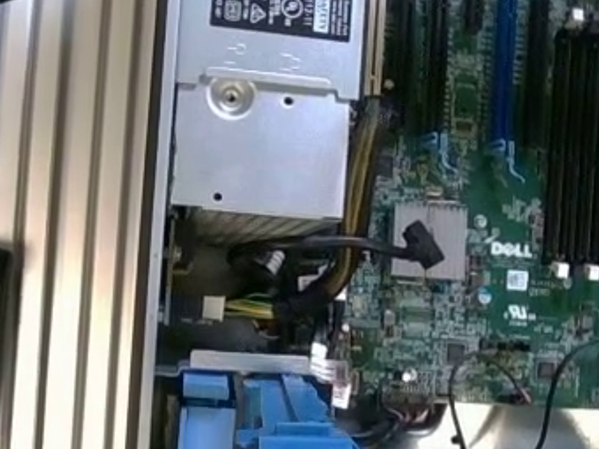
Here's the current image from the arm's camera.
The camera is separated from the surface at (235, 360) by 0.248 m.
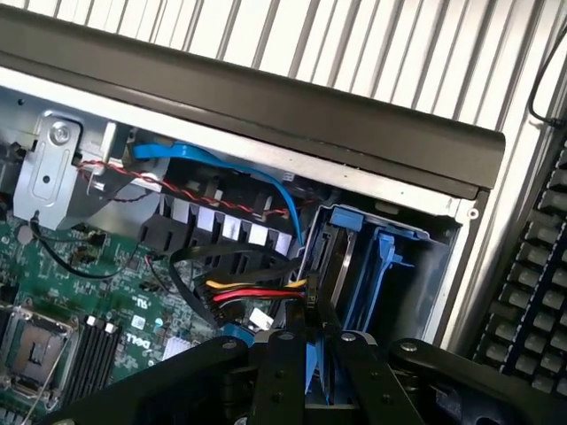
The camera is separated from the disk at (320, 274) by 0.188 m.
